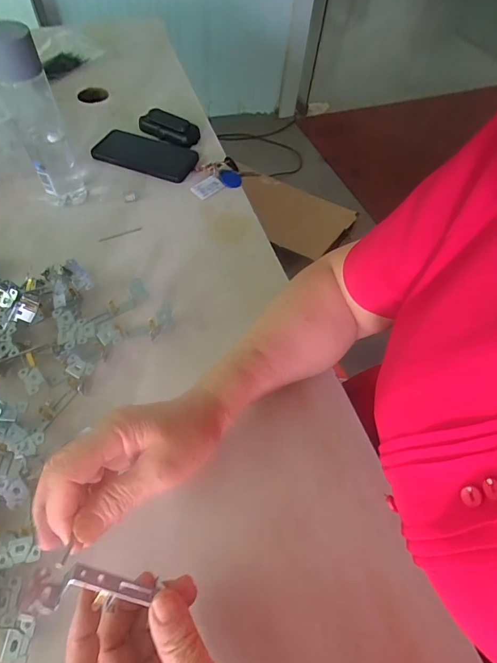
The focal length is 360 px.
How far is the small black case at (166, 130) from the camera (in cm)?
61.8
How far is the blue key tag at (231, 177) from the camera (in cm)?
57.5
